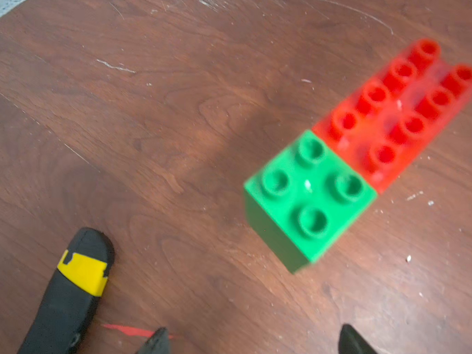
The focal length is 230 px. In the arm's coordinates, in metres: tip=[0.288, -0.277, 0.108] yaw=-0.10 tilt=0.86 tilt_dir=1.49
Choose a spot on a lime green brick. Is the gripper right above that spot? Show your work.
Lime green brick: pixel (308, 195)
Going straight down, the gripper lands at: (259, 318)
Gap right in the picture: about 0.017 m
Gap up in the picture: about 0.040 m
Picture right, in the arm's axes = (cos(yaw), sin(yaw)) = (cos(-0.10), sin(-0.10)) = (0.995, -0.100)
Picture up, in the arm's axes = (-sin(yaw), cos(yaw)) = (0.100, 0.995)
Move = gap right * picture right + gap up * picture up = 0.017 * (0.995, -0.100) + 0.040 * (0.100, 0.995) = (0.021, 0.038) m
New position = tip + move = (0.288, -0.277) + (0.021, 0.038) = (0.309, -0.239) m
Length of the move = sqrt(0.021^2 + 0.038^2) = 0.043 m
Lined up (within 0.02 m)? 0.043 >= 0.02, so no
